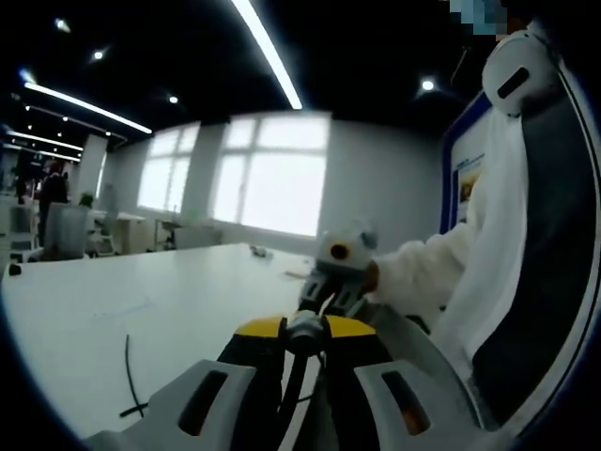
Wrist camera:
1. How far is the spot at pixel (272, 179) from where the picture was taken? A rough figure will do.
2.6 m
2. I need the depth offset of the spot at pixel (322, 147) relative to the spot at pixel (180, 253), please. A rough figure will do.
1.3 m
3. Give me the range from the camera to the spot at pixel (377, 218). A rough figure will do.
2.3 m
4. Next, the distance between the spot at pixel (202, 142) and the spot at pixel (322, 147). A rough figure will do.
2.1 m
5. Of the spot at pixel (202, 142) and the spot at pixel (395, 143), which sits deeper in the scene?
the spot at pixel (202, 142)
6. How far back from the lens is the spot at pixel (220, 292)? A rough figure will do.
0.8 m
